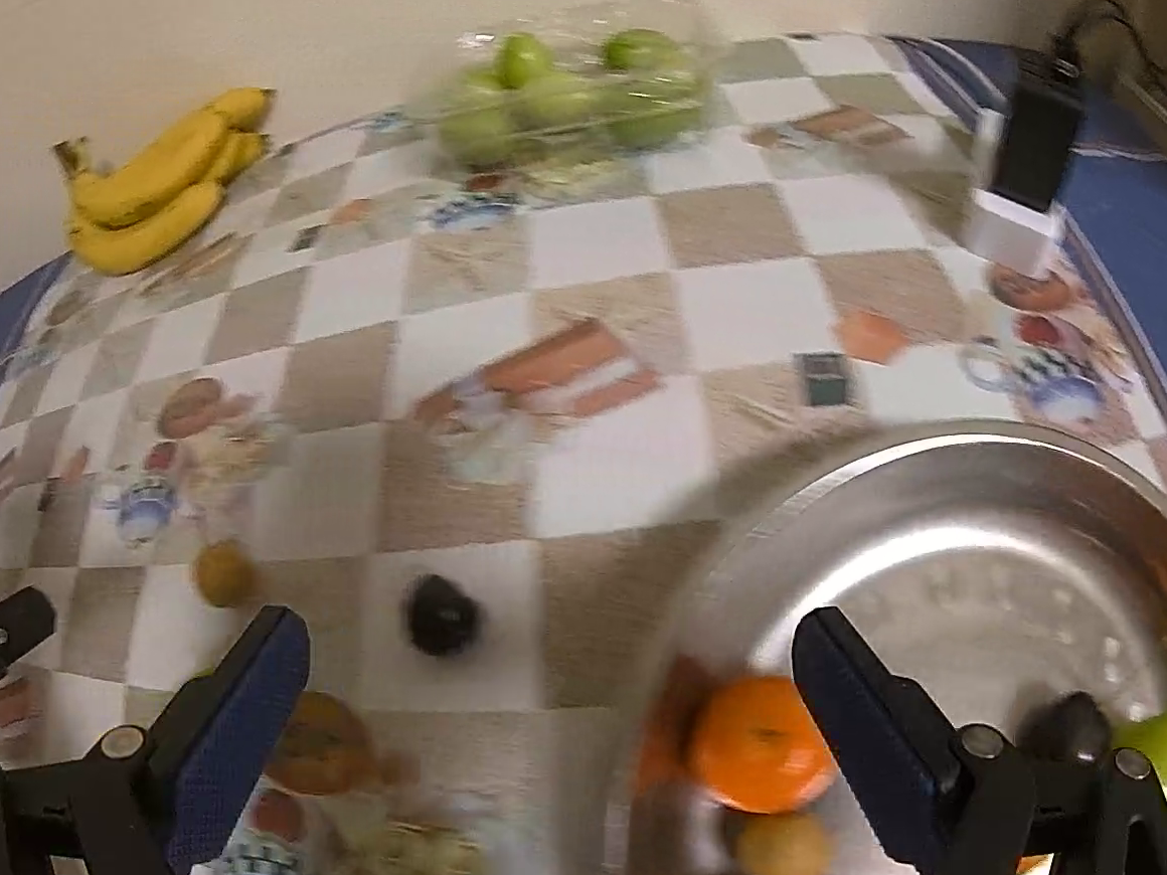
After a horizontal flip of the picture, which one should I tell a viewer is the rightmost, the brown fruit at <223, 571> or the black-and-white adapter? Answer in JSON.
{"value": "the brown fruit"}

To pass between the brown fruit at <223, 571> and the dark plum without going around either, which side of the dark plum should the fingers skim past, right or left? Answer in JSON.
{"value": "left"}

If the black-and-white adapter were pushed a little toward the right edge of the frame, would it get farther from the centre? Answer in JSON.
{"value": "yes"}

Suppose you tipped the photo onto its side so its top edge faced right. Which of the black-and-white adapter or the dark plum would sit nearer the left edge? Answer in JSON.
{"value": "the dark plum"}

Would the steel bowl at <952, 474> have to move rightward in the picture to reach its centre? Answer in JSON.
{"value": "no"}

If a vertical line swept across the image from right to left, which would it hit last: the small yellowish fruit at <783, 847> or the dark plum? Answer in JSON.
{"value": "the dark plum"}

